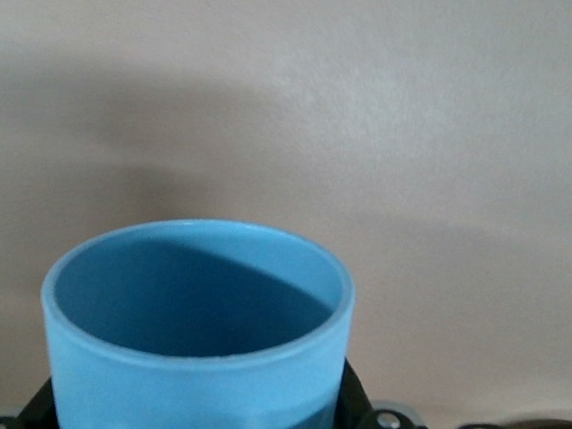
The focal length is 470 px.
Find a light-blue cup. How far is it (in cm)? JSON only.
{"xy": [198, 332], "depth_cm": 17.1}
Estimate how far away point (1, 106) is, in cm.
26.3
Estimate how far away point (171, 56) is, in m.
0.26
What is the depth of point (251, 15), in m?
0.25
